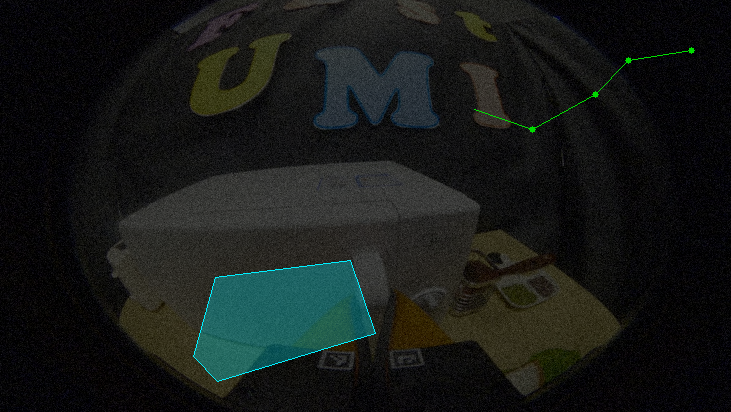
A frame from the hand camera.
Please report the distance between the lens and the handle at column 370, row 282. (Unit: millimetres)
118 mm
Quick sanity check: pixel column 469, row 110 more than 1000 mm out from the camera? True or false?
false
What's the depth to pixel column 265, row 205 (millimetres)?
144 mm
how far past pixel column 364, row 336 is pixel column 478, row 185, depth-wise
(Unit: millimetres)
446 mm
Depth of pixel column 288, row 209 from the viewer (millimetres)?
135 mm
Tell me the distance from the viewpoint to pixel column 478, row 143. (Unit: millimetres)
503 mm
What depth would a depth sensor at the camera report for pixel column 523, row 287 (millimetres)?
284 mm
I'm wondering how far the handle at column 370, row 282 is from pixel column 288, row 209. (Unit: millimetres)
80 mm
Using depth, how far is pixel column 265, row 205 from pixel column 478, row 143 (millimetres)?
586 mm
